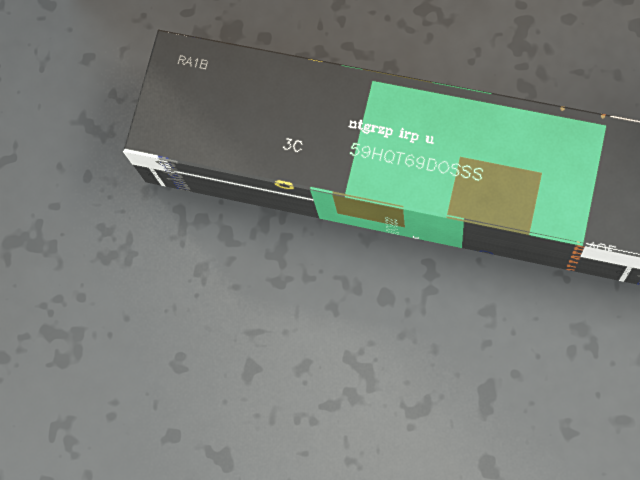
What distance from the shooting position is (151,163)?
425mm

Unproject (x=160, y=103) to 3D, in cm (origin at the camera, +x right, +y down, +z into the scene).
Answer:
(-5.2, -4.5, 42.1)

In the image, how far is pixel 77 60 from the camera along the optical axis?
1.531 ft

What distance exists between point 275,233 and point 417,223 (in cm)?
5.3

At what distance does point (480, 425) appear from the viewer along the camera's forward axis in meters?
0.421

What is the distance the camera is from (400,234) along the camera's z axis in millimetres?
438

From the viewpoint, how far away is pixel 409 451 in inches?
16.57

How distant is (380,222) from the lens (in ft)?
1.405

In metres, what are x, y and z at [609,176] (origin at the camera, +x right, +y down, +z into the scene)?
(0.090, -0.020, 0.402)

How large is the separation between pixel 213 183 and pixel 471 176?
87mm

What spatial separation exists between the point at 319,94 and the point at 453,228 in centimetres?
6.1

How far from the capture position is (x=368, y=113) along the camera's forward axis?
41.4 centimetres

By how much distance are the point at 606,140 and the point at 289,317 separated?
0.392ft

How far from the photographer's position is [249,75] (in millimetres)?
421

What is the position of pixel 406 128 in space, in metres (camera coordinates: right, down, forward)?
(0.028, -0.036, 0.411)

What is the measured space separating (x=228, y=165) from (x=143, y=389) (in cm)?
8.3

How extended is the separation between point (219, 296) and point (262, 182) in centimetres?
4.8

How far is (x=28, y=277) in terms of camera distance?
0.447 meters
